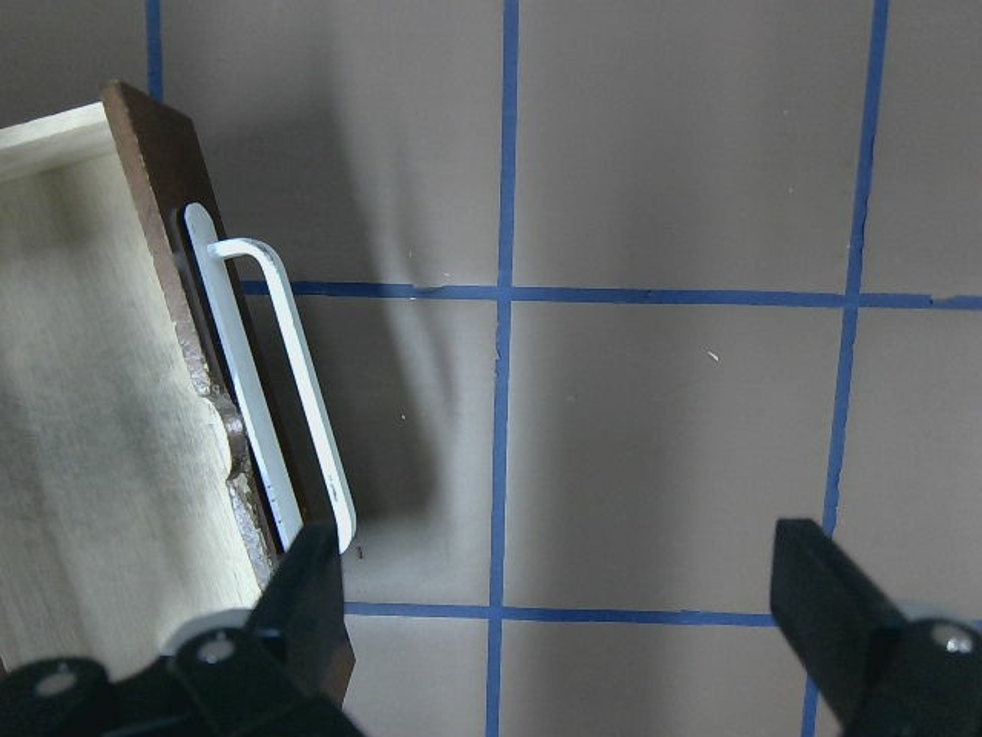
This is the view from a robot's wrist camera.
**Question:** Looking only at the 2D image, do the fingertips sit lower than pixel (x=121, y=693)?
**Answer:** no

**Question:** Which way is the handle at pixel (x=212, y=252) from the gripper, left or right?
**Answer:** left

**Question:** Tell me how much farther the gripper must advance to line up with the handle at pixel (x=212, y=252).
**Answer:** 19.2 cm

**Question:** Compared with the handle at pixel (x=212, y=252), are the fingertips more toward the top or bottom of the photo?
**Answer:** bottom

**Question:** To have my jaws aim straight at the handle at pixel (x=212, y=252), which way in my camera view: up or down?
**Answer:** up

